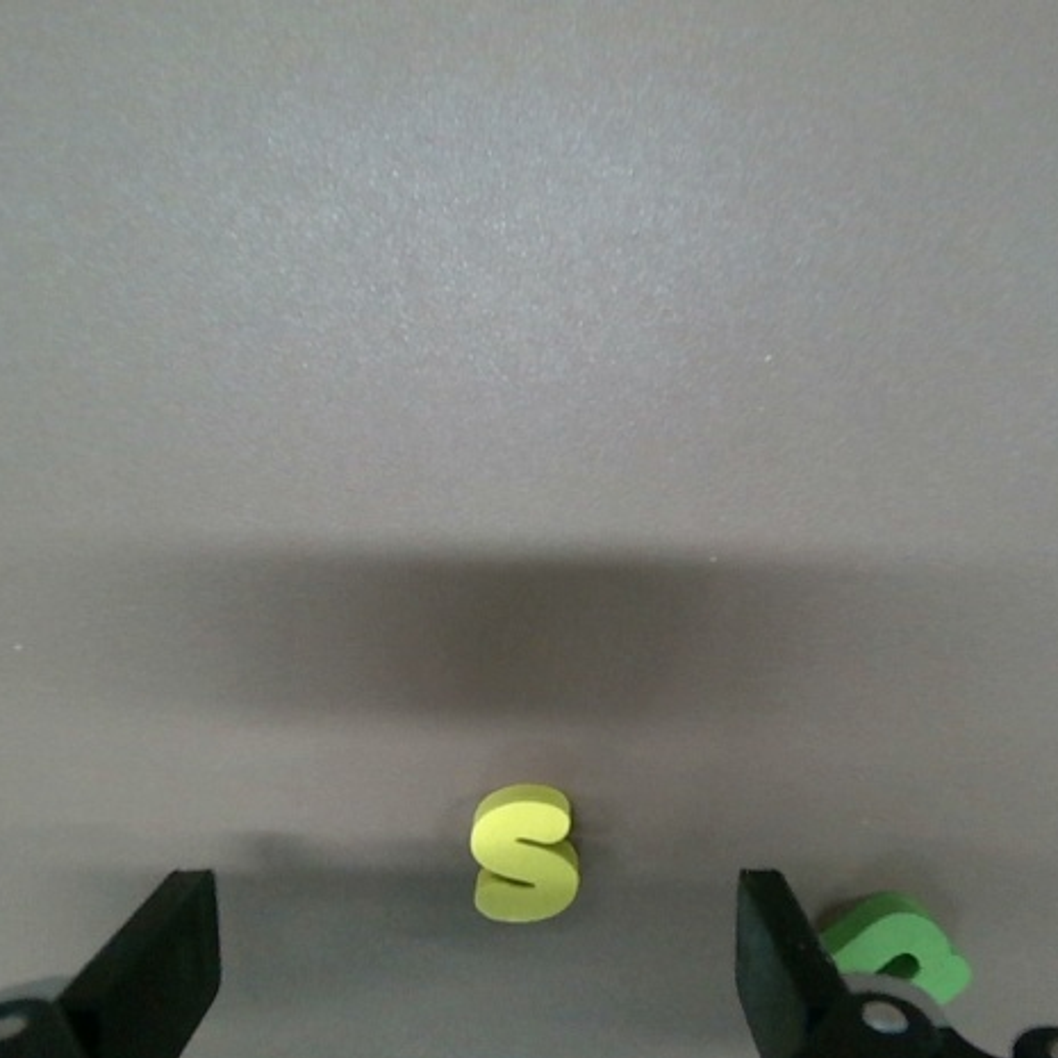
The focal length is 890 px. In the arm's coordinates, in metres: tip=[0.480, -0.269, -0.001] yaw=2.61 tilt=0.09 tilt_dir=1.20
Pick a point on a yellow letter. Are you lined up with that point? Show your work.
Yellow letter: pixel (519, 824)
Going straight down, the gripper lands at: (479, 885)
Offset right in the image ≈ 0.008 m
Offset up in the image ≈ 0.012 m
Image right, in the arm's axes = (cos(yaw), sin(yaw)) = (cos(2.61), sin(2.61)) = (-0.862, 0.507)
Image up, in the arm's axes = (-sin(yaw), cos(yaw)) = (-0.507, -0.862)
Move = offset right * image right + offset up * image up = 0.008 * (-0.862, 0.507) + 0.012 * (-0.507, -0.862) = (-0.013, -0.006) m
New position = tip + move = (0.480, -0.269) + (-0.013, -0.006) = (0.467, -0.275) m
Length of the move = sqrt((-0.013)^2 + (-0.006)^2) = 0.014 m
Lined up (within 0.02 m)? 0.014 < 0.02, so yes
